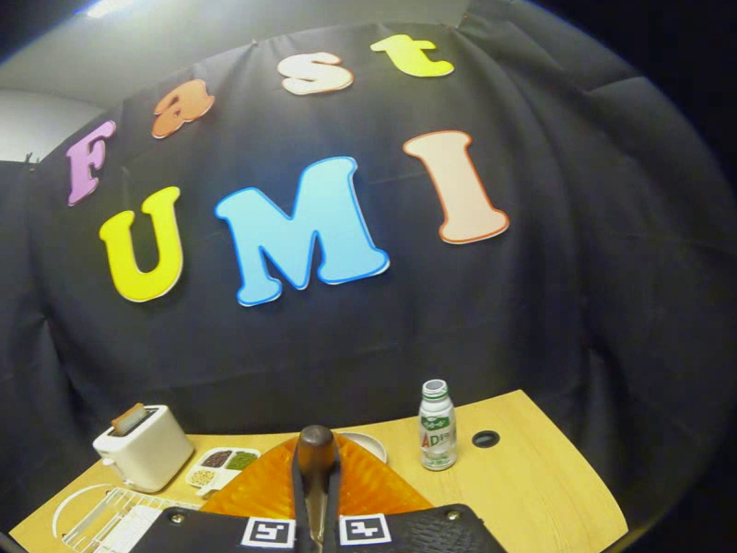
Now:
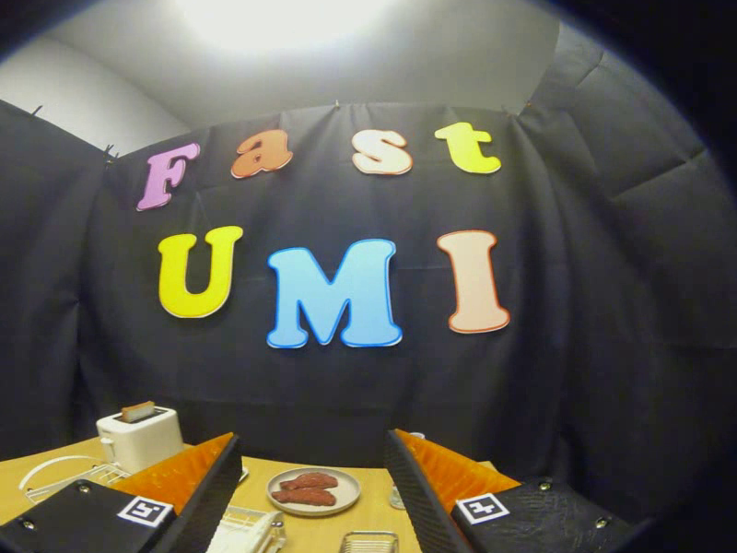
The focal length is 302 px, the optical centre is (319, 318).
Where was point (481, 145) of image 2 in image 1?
[425, 51]
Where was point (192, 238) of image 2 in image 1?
[129, 214]
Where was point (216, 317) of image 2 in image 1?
[177, 290]
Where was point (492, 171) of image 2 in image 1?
[446, 74]
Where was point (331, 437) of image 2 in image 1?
[341, 392]
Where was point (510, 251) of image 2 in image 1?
[489, 148]
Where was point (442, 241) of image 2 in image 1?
[409, 147]
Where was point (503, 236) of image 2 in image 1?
[476, 134]
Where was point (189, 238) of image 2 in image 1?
[126, 215]
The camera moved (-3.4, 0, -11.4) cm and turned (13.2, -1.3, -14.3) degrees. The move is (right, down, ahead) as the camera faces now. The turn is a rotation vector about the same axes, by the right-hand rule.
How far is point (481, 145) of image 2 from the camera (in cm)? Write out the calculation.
In image 1: (425, 51)
Lens distortion: too large to triangulate
Estimated depth ≈ 77.1 cm
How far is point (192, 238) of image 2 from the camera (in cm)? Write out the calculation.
In image 1: (129, 214)
Lens distortion: too large to triangulate
Estimated depth ≈ 90.2 cm
